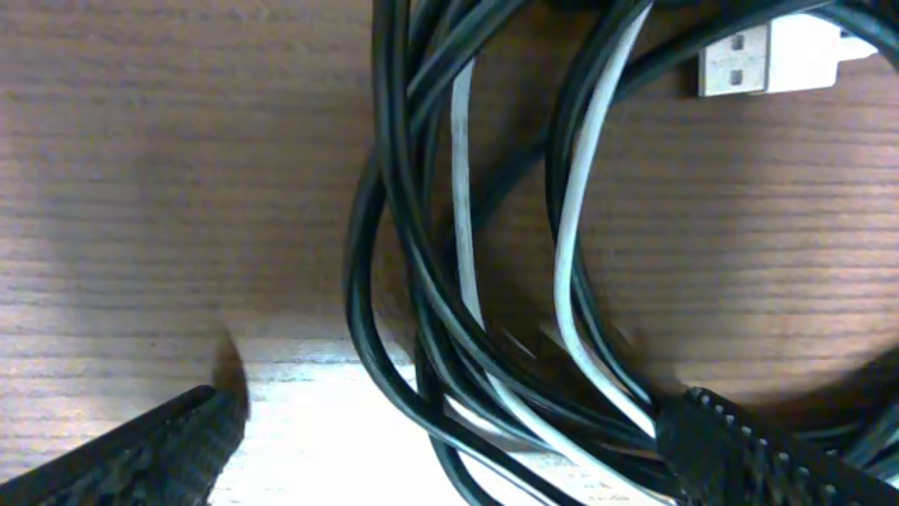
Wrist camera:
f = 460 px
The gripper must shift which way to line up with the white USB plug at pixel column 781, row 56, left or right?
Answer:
right
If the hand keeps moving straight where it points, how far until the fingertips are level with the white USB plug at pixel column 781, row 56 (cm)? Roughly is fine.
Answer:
2 centimetres
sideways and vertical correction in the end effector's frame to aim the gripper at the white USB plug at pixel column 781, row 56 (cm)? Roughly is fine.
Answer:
right by 6 centimetres / up by 7 centimetres
